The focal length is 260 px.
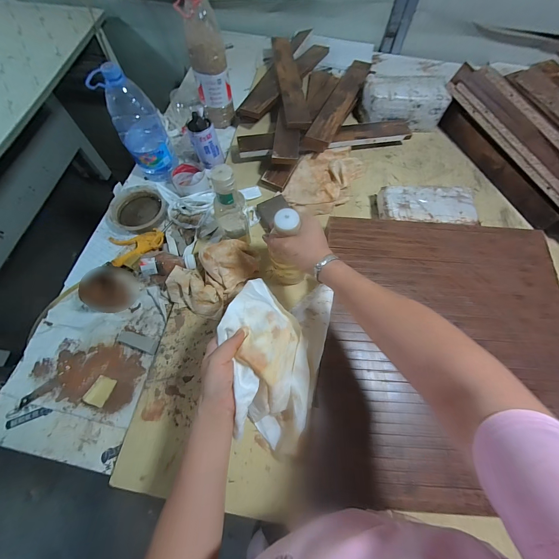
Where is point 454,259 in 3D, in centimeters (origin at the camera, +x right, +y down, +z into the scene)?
(36.6, -4.1, 54.5)

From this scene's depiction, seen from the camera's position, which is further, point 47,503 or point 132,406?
point 47,503

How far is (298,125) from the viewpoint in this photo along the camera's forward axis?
0.665 meters

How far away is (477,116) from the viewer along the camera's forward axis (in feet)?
2.188

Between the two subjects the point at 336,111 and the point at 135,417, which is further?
the point at 336,111

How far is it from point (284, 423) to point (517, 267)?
1.827ft

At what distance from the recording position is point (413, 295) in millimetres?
507

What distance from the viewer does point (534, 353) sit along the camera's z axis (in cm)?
46.5

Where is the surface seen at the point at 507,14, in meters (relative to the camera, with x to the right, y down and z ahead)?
(0.776, -0.902, 0.889)

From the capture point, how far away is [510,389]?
0.217 meters

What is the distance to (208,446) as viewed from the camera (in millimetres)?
344

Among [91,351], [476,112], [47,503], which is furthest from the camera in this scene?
[47,503]

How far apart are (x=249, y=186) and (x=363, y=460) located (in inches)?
25.04

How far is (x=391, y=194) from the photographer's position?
0.611 meters

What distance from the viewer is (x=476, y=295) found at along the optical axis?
507 millimetres

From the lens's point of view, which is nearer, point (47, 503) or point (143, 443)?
point (143, 443)

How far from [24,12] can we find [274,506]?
68.04 inches

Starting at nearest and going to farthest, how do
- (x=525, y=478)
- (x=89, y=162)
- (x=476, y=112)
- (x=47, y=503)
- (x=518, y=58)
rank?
(x=525, y=478), (x=476, y=112), (x=518, y=58), (x=47, y=503), (x=89, y=162)

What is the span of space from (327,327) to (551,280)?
0.472 m

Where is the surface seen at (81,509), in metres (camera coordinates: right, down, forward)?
(-0.963, 1.115, 1.270)

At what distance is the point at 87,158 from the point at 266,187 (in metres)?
1.460

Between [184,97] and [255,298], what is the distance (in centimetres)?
69.7

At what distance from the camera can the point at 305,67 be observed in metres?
0.846
